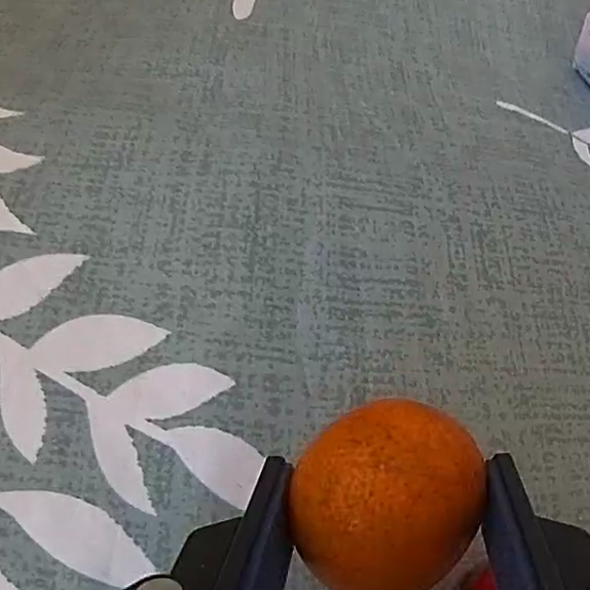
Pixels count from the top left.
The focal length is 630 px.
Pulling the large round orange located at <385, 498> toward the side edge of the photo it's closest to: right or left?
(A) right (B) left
(A) right
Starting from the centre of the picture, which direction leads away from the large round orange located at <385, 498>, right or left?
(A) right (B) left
(B) left
